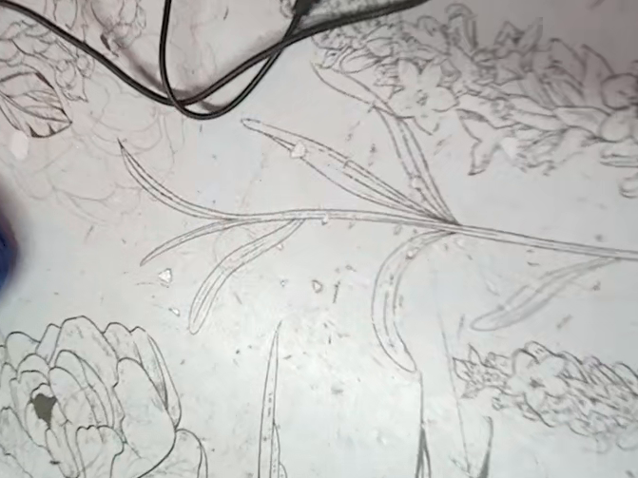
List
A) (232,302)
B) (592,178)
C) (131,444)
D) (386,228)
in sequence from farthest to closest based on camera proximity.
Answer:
(131,444), (232,302), (386,228), (592,178)

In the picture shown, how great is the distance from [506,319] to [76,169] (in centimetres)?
17.6

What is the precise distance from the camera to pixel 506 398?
0.226m

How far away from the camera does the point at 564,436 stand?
0.222 metres

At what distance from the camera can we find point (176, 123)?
0.800 feet

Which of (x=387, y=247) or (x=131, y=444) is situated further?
(x=131, y=444)

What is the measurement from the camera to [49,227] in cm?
27.1

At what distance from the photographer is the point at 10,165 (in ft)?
0.891

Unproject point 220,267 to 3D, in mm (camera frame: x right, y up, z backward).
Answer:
(-40, -10, -249)

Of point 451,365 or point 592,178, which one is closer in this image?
point 592,178

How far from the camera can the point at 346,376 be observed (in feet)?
0.791

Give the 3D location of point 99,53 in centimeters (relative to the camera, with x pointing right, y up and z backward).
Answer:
(-8.2, 6.4, -22.7)

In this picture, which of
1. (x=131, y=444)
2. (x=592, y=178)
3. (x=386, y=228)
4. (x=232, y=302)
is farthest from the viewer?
(x=131, y=444)

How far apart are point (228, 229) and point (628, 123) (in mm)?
135

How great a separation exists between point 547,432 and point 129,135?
182 millimetres

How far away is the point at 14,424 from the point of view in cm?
29.8

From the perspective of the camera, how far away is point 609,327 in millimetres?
212

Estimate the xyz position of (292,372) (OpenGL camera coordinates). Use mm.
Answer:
(-12, -47, -248)

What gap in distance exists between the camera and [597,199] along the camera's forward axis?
0.679 ft

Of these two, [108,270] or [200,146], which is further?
[108,270]

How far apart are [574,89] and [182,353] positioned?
0.552 feet

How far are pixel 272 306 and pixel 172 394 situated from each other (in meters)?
0.061

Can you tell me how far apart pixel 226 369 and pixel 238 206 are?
0.062m
